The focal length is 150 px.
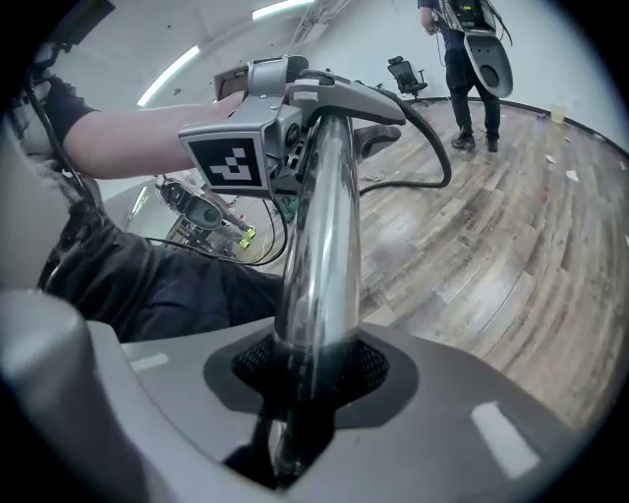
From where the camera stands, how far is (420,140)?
129.0 cm

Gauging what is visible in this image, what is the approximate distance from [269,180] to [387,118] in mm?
122

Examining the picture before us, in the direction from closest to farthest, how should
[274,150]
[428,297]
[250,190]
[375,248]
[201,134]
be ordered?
[201,134], [274,150], [250,190], [428,297], [375,248]

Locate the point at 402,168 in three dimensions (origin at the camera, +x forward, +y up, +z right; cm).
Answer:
(119.4, 73.9, 84.0)

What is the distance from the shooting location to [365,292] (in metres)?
0.783

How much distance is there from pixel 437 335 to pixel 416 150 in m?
1.680

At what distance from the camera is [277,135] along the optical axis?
8.0 centimetres

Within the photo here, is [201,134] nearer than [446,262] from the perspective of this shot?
Yes

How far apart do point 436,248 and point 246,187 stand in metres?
0.920

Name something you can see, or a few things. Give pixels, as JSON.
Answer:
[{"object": "wand", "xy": [319, 246]}]

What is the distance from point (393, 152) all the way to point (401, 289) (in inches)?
61.92

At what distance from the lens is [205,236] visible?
9.064 ft

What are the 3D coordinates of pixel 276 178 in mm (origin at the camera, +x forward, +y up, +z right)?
(115, 57, -31)

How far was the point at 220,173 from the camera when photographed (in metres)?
0.092

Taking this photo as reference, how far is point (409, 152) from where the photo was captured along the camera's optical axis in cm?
127.1

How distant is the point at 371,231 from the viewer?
0.998 metres

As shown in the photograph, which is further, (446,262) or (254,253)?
(254,253)

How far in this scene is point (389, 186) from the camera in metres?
1.157
